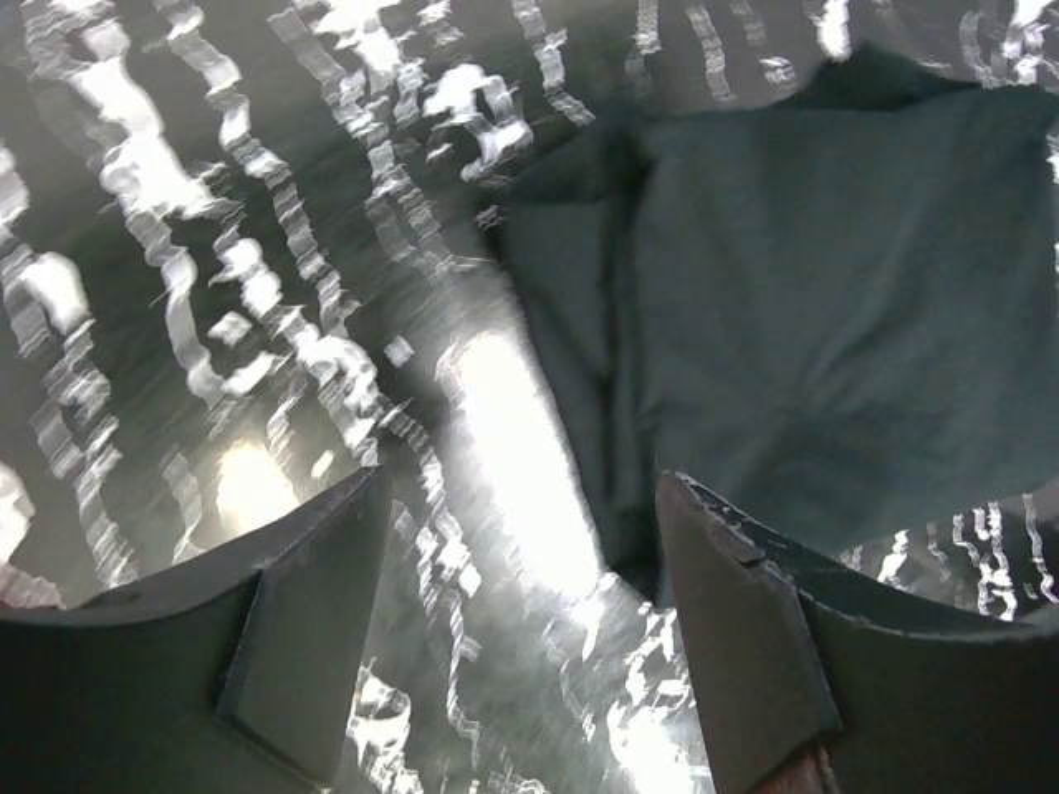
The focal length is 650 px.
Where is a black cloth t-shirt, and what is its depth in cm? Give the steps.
Pixel: (788, 301)
Edge pixels: (760, 109), (878, 534)
Span in pixels = √((878 - 760)² + (534 - 109)²) = 441 px
Real span ≈ 20.3 cm
Distance = focal length × real span / span in pixels = 650 × 20.3 / 441 = 29.9 cm
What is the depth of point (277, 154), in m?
0.263
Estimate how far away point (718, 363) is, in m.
0.293
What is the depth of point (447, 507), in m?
0.296
